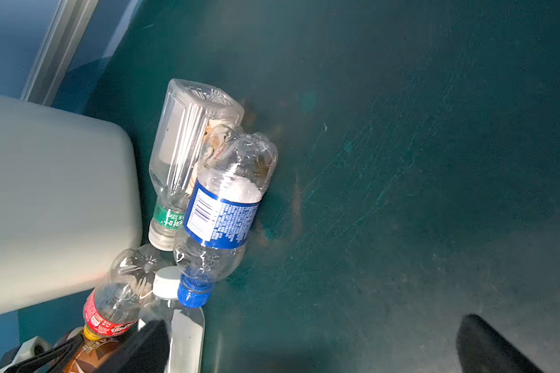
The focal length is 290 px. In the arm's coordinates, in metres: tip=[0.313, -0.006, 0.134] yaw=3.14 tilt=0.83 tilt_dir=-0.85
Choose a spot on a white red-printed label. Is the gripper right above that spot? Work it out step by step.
White red-printed label: at (102, 326)
Where the gripper would land: (408, 267)
Gap right in the picture ≈ -0.319 m
Gap up in the picture ≈ -0.086 m
Picture right, in the arm's axes = (cos(yaw), sin(yaw)) = (cos(3.14), sin(3.14)) = (-1.000, 0.002)
Picture up, in the arm's axes = (-sin(yaw), cos(yaw)) = (-0.002, -1.000)
Move = gap right × picture right + gap up × picture up = -0.319 × (-1.000, 0.002) + (-0.086) × (-0.002, -1.000) = (0.319, 0.085) m
Target = tip + move = (0.313, -0.006) + (0.319, 0.085) = (0.632, 0.079) m
Distance to move = √(0.319² + 0.085²) = 0.330 m
Lined up (within 0.02 m)? 0.330 ≥ 0.02, so no
